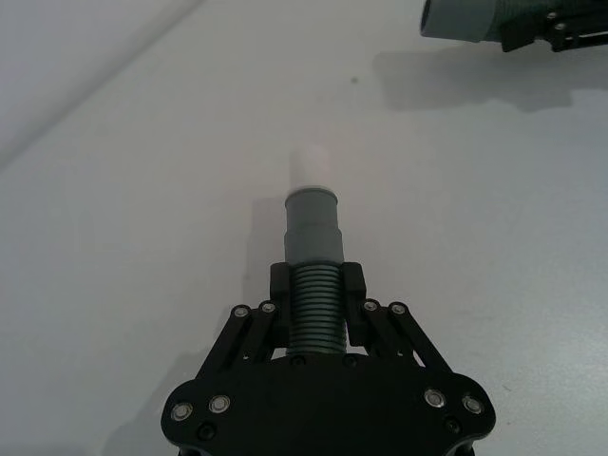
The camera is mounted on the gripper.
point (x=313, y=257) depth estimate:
16.2cm.
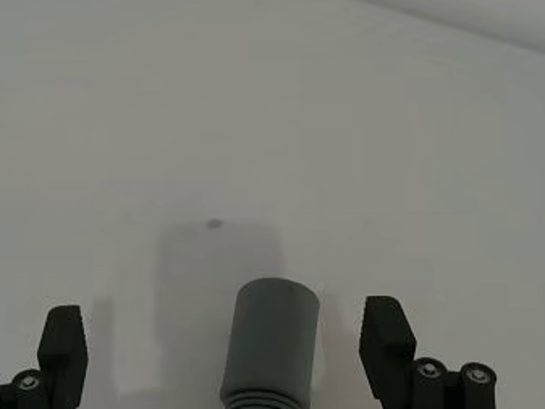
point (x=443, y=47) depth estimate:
30.8cm.
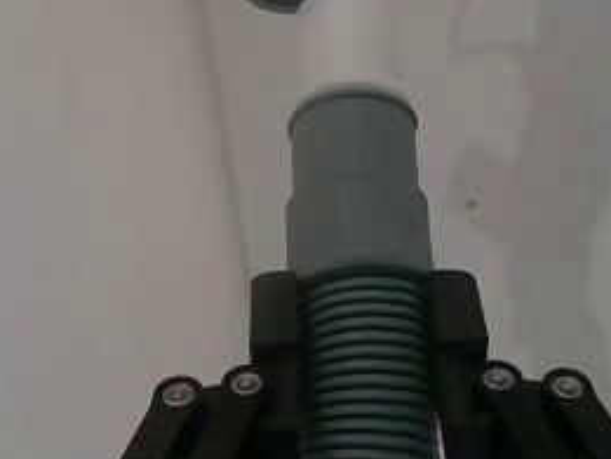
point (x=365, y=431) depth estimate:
15.2cm.
